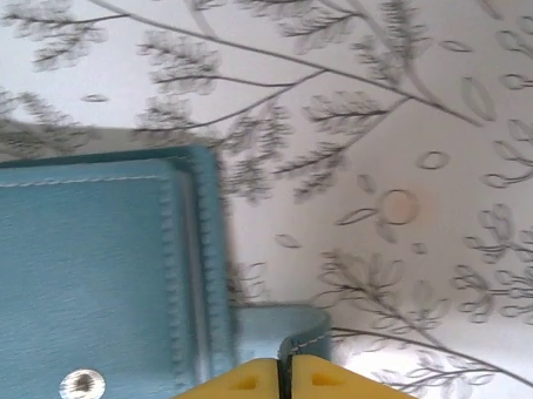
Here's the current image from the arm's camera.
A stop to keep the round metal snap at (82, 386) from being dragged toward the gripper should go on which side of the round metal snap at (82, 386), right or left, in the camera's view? Right.
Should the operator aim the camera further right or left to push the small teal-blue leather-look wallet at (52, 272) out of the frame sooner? Right.
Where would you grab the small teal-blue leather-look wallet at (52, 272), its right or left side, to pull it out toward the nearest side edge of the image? Left.
